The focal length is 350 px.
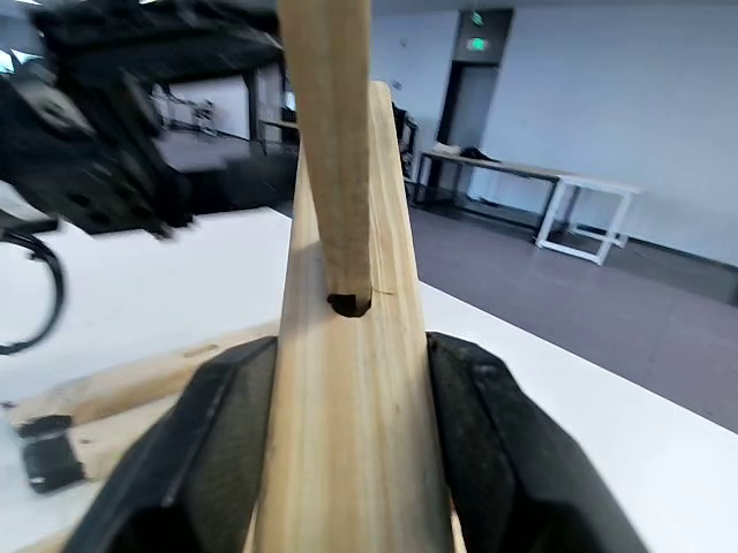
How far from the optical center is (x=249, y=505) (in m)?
0.070

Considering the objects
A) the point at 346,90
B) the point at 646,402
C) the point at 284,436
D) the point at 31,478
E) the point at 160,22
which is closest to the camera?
the point at 346,90

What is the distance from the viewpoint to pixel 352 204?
0.071 m

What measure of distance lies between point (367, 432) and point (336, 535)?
2.1cm

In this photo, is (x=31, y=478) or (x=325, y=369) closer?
(x=325, y=369)

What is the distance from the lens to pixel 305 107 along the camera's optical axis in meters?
0.059

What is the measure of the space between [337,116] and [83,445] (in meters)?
0.287

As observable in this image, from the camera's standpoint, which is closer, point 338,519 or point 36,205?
point 338,519

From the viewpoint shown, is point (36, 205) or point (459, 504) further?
point (36, 205)

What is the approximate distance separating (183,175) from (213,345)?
173 millimetres

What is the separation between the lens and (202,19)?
12.6 cm

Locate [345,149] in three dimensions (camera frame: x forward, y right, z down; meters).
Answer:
(0.064, -0.004, -0.028)

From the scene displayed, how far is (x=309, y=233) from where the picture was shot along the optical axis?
0.387ft

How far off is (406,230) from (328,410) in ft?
0.223

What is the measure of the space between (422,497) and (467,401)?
24 millimetres

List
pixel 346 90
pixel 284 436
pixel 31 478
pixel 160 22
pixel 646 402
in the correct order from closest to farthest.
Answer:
pixel 346 90, pixel 284 436, pixel 160 22, pixel 31 478, pixel 646 402

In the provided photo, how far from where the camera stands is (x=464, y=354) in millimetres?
79

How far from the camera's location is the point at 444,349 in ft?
0.282

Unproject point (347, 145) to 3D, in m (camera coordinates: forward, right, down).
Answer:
(0.064, -0.003, -0.028)

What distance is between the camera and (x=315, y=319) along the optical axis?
99mm

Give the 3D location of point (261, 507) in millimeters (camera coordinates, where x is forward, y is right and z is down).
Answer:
(74, -22, 44)

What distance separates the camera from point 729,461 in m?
0.312
